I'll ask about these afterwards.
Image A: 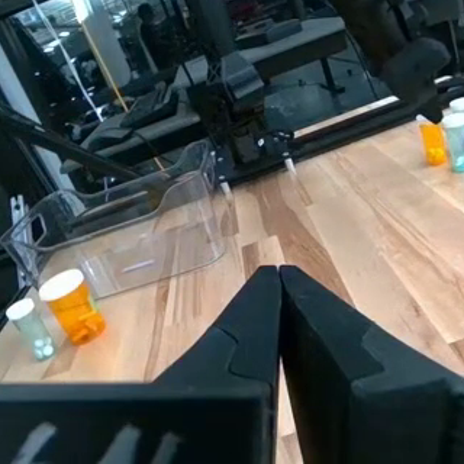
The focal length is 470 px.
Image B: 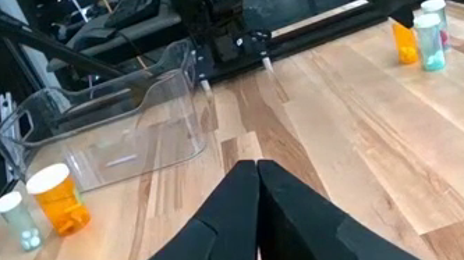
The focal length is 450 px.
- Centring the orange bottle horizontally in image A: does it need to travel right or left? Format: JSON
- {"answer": "right"}
